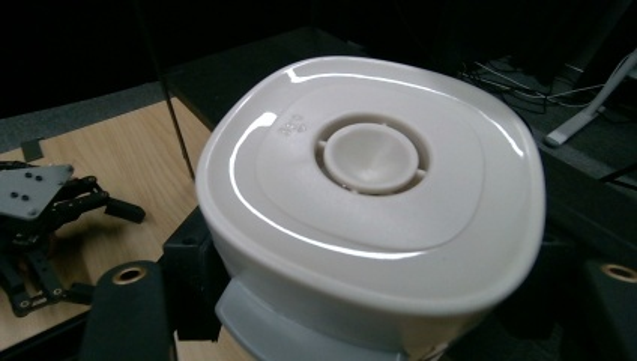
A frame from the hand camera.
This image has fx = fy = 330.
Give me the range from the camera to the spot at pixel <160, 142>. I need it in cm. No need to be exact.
The depth is 47 cm.
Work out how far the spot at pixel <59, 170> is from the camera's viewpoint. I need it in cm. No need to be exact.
About 28 cm.
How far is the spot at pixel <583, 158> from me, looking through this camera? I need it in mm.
The camera is 1419 mm from the spot at pixel <583, 158>.
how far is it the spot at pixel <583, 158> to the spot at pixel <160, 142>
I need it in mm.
Close to 1684 mm.
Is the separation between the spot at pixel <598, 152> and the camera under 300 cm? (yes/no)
Yes.
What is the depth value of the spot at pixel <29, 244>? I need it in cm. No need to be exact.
I'd say 28 cm.
